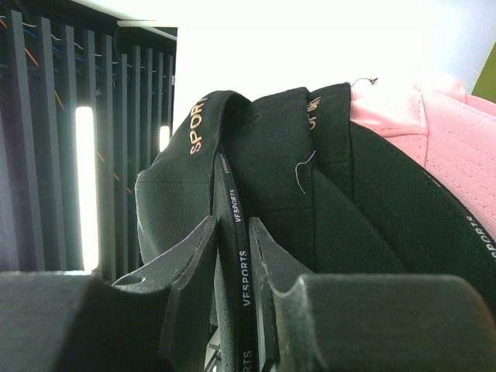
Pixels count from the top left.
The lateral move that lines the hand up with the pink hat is 10.1 cm to the right.
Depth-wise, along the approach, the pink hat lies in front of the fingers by 3.2 cm.
